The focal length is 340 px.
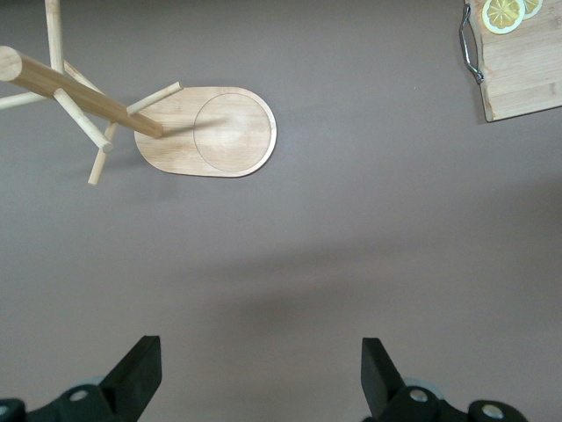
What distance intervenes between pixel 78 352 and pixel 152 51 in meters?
0.499

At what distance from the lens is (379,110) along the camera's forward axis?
52.4cm

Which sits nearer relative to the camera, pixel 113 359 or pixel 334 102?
pixel 334 102

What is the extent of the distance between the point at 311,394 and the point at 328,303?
0.515 feet

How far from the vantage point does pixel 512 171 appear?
1.742 feet

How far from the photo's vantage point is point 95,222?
1.769 feet

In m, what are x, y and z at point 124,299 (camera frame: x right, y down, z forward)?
(-0.259, 0.137, 0.549)

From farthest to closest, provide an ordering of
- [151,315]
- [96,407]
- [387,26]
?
[151,315] → [387,26] → [96,407]

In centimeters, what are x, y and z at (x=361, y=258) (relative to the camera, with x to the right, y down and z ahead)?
(12.4, 6.9, 54.2)

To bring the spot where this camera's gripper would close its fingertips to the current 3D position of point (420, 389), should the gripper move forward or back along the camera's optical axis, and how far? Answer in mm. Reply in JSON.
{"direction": "back", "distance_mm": 58}

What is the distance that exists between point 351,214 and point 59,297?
1.611ft

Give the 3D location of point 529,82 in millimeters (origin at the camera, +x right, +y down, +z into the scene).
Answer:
(365, -197, 502)

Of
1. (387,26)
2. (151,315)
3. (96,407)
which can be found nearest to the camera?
(96,407)

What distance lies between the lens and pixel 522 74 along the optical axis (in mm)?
501

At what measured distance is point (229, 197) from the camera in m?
0.535

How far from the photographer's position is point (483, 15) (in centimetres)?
49.3

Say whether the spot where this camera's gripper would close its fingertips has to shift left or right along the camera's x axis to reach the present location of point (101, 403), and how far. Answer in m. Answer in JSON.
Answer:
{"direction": "left", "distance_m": 0.044}

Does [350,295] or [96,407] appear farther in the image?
[350,295]

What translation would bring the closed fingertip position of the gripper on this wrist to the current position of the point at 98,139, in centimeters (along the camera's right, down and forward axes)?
(-13.5, -12.1, 10.1)

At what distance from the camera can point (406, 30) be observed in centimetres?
51.4

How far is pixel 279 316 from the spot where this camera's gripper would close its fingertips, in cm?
40.0

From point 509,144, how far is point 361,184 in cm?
24.0

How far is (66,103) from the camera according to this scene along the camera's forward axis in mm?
277

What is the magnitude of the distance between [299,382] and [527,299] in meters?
0.395

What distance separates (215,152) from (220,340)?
0.302 m

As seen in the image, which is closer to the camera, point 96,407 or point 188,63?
point 96,407

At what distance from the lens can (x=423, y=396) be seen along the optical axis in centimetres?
10.2
